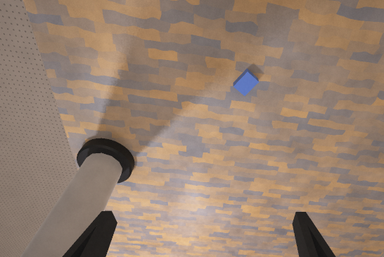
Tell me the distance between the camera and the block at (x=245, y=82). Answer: ~32.4 cm
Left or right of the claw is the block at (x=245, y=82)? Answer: right
